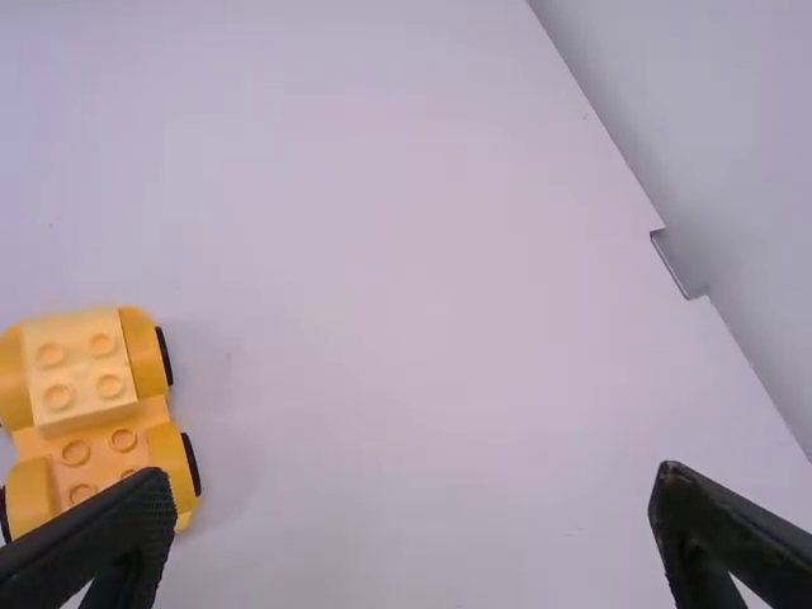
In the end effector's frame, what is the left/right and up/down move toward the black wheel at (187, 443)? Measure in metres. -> left by 0.091 m, down by 0.064 m
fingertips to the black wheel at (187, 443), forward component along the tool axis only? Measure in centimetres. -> 8.7 cm
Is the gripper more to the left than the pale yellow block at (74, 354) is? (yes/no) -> no
